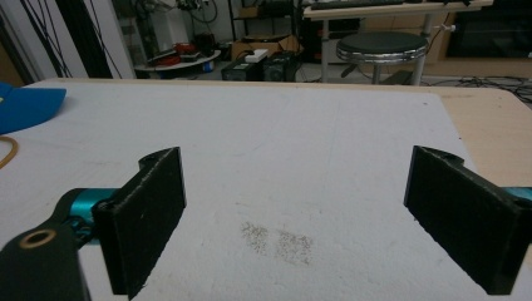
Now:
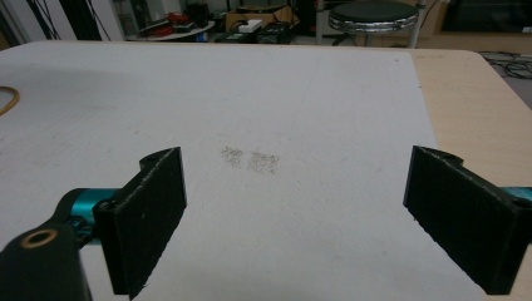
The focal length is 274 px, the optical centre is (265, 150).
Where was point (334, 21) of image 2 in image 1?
[342, 53]
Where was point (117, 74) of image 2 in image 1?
[123, 121]
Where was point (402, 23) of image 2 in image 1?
[411, 54]
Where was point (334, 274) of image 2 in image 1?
out of view
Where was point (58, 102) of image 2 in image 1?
[58, 155]
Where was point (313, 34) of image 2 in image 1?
[318, 62]
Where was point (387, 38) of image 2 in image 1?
[393, 66]
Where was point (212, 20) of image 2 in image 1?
[218, 49]
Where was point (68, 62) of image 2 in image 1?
[73, 105]
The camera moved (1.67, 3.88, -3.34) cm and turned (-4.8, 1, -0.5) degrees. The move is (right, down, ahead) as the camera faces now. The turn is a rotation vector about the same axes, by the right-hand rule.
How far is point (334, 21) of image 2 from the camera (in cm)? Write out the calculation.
Same point in image 1: (342, 53)
Lens distortion: small
Without the rotation = (342, 53) rotated by (4.8, -1, 0.5) degrees = (340, 28)
Disparity in y = 28 − 21 = 7 px, too small to triangulate
Estimated depth ≈ 98.7 cm
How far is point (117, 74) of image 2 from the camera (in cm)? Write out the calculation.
Same point in image 1: (123, 121)
Lens distortion: small
Without the rotation = (123, 121) rotated by (4.8, -1, 0.5) degrees = (115, 96)
Disparity in y = 96 − 74 = 22 px
Pixels from centre = 96 − 150 = -54 px
Depth = (focal length × move down − pixels from centre × move ahead) ÷ disparity = (274 × 3.88 − (-54) × (-3.34)) ÷ 22 = (1063.12 − 180.36) ÷ 22 = 882.76 ÷ 22 = 40.1 cm
